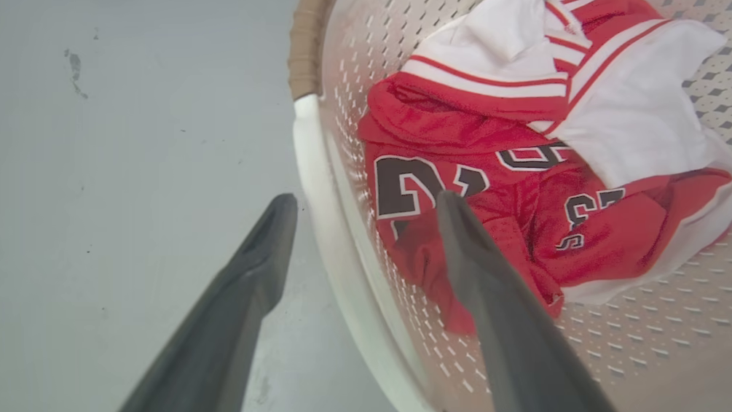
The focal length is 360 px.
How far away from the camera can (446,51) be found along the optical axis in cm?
22.4

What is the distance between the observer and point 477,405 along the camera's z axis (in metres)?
0.170

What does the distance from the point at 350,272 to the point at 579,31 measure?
0.714 feet

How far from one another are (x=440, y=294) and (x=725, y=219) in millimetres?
201

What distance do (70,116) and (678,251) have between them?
0.463 meters

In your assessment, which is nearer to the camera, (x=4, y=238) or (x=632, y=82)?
(x=632, y=82)

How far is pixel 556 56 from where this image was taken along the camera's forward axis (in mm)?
213

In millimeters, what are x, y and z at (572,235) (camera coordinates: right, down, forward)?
(137, 19, 233)

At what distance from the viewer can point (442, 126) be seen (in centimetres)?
22.8

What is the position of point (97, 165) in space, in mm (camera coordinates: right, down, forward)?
(-215, -32, 283)

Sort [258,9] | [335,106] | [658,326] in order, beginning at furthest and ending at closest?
[258,9]
[658,326]
[335,106]

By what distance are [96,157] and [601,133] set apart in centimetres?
37.3

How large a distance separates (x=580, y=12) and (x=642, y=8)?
0.053 m

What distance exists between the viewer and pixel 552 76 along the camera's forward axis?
0.692 ft

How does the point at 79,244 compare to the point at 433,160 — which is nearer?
the point at 433,160

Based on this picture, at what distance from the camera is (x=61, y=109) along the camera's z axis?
0.921ft

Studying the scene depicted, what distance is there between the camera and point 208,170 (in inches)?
11.08

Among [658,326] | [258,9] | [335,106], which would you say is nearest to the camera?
[335,106]

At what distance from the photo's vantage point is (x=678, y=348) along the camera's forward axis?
0.181 metres

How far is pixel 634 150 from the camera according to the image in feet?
0.718

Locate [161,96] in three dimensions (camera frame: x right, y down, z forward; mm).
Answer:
(-162, -87, 278)

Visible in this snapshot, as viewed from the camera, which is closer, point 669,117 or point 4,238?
point 669,117

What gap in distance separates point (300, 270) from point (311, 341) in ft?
0.181
